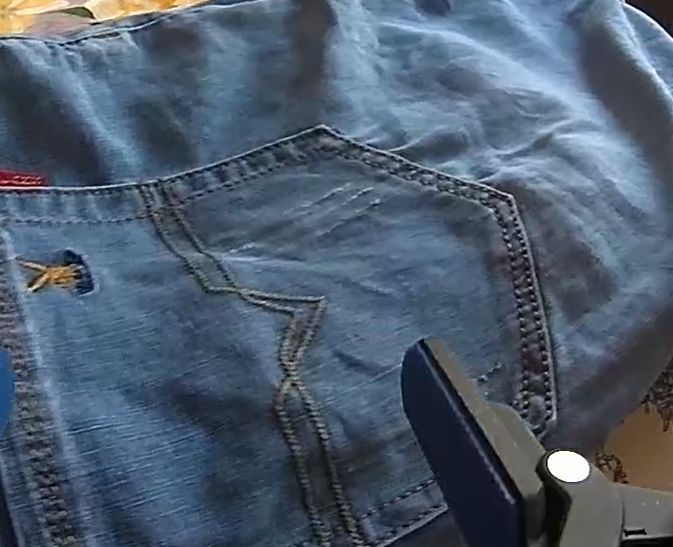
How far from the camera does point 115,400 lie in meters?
0.136

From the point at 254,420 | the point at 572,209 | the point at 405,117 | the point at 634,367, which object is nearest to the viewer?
the point at 254,420

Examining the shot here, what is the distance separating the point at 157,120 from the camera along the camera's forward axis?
0.665 feet

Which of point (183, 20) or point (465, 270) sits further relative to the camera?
point (183, 20)

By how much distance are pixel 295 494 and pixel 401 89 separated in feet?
0.546

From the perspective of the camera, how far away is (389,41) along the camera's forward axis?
0.256m

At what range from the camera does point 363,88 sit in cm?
22.9

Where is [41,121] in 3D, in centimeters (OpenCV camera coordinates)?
(-10.0, -5.1, 17.5)

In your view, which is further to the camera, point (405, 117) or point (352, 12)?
point (352, 12)

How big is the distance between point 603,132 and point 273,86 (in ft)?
0.476

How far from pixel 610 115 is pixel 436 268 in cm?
13.6

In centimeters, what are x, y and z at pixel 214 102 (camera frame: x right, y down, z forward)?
(-4.6, -6.6, 21.2)

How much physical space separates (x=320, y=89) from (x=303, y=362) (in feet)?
0.387

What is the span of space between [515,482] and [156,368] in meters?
0.101

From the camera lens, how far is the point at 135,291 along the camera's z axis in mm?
161

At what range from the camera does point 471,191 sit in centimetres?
19.8

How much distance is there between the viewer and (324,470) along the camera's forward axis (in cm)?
14.5

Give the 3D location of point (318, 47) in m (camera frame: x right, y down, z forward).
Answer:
(-0.006, -0.097, 0.238)

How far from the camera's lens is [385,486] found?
0.481 feet

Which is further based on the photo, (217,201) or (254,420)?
(217,201)

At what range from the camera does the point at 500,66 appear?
0.253 meters

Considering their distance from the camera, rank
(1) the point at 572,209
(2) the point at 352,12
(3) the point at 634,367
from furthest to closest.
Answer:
(2) the point at 352,12 → (1) the point at 572,209 → (3) the point at 634,367

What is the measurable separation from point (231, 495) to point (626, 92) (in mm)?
246
